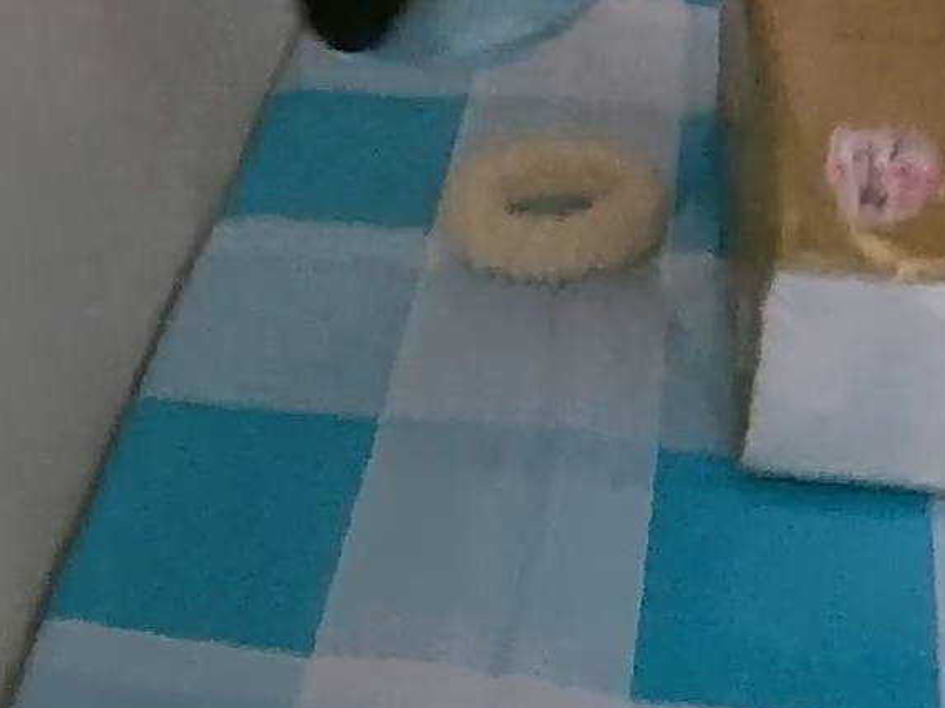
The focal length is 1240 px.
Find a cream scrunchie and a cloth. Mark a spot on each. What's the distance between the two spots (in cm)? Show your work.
Cream scrunchie: at (557, 206), depth ~ 27.8 cm
Cloth: at (430, 596), depth ~ 22.5 cm
Offset in the image plane ~ 9.0 cm
Depth offset = 27.8 - 22.5 = 5.3 cm
Straight-line distance = sqrt(offset in the image plane**2 + depth offset**2) = sqrt(9.0**2 + 5.3**2) = 10.4 cm
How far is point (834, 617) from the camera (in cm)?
21.2
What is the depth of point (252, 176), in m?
0.310
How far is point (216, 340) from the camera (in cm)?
27.4
